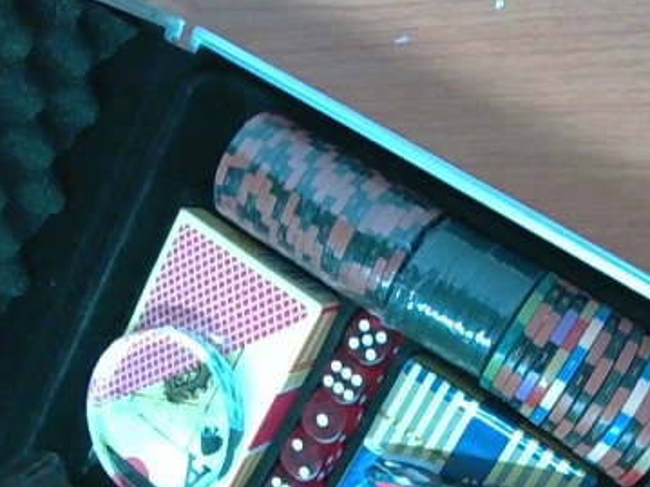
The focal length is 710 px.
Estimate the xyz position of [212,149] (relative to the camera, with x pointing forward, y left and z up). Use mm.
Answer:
(252, 39, 33)

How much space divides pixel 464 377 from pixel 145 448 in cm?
11.8

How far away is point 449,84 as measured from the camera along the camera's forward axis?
0.788 ft

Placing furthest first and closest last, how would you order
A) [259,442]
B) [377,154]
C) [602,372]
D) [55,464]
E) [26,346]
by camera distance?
[26,346] → [259,442] → [377,154] → [602,372] → [55,464]

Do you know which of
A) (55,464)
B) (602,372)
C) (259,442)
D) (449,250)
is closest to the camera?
(55,464)

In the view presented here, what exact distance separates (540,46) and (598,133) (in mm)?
35

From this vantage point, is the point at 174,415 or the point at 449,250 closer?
the point at 449,250

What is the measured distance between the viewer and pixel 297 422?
25.0cm

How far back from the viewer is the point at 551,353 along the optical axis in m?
0.183

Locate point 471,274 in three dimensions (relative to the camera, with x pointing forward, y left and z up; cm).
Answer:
(19.6, -4.1, -0.9)

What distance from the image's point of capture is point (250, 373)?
0.786 ft

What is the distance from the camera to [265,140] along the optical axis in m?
0.226

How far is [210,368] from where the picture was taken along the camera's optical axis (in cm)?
24.2

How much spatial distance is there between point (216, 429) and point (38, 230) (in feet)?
0.311

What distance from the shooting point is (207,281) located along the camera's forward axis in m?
0.248

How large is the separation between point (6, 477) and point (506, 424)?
0.153 metres

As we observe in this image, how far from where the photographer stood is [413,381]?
21.5cm

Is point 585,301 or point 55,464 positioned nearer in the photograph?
point 55,464

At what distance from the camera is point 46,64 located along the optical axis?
224mm

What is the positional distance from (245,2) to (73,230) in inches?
4.19

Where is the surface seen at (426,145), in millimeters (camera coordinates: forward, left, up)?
(244, -35, 34)

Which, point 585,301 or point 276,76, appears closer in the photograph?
point 585,301

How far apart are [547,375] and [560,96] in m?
0.094
